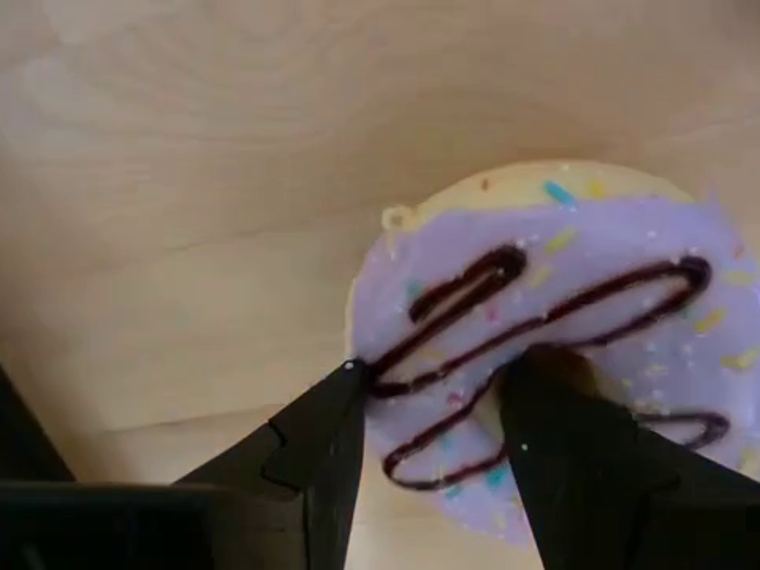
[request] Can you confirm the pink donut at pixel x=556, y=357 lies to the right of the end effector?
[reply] Yes.
